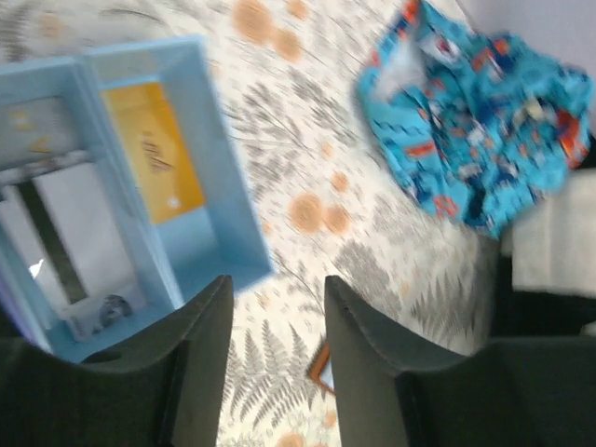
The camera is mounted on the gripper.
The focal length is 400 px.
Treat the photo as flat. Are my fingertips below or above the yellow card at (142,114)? In the photo, the fingertips are below the yellow card at (142,114).
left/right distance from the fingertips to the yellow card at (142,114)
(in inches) It's 4.1 in to the left.
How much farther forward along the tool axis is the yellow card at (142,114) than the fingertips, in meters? Still 0.175 m.
